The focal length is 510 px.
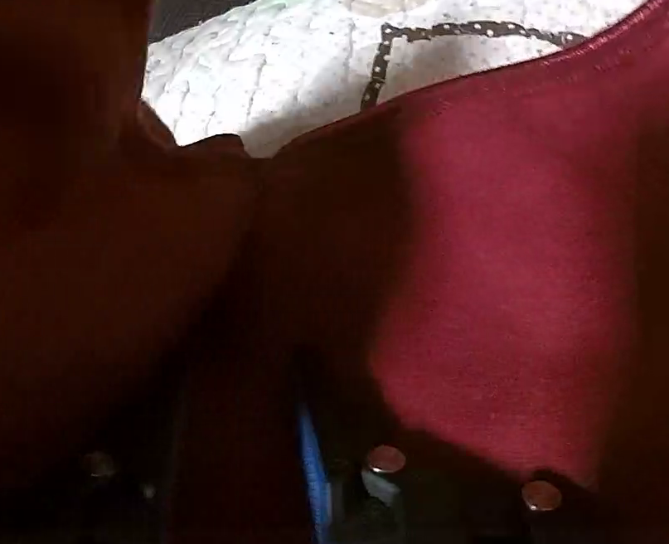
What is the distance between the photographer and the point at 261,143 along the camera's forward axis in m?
0.178

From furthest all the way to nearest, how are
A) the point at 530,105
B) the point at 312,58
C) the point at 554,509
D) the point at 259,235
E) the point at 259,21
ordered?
the point at 259,21
the point at 312,58
the point at 259,235
the point at 530,105
the point at 554,509

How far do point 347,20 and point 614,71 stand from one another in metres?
0.114

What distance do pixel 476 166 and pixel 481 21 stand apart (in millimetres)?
64

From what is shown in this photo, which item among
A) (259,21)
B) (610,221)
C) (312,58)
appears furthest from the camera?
(259,21)

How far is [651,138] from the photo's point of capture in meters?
0.100

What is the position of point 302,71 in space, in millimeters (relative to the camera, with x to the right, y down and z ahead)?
(-10, -76, 185)

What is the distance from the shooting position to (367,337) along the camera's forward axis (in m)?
0.116

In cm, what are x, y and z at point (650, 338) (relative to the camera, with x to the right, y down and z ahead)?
(6.2, 1.4, 8.5)

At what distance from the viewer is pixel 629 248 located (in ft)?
0.309

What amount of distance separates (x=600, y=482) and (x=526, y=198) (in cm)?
6.2

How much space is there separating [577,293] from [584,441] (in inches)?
1.15

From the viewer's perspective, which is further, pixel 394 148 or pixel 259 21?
pixel 259 21

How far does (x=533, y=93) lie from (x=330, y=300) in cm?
7.5

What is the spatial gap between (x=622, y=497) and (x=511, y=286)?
50 mm

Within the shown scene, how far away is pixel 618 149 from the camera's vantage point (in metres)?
0.104

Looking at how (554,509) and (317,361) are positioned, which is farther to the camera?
(317,361)

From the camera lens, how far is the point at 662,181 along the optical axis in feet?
0.312

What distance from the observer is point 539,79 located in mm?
121

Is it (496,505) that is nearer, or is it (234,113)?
(496,505)

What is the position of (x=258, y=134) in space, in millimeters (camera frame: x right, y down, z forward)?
(-27, -50, 182)

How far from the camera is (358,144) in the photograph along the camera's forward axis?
0.141 metres

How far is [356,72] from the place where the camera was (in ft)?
0.556
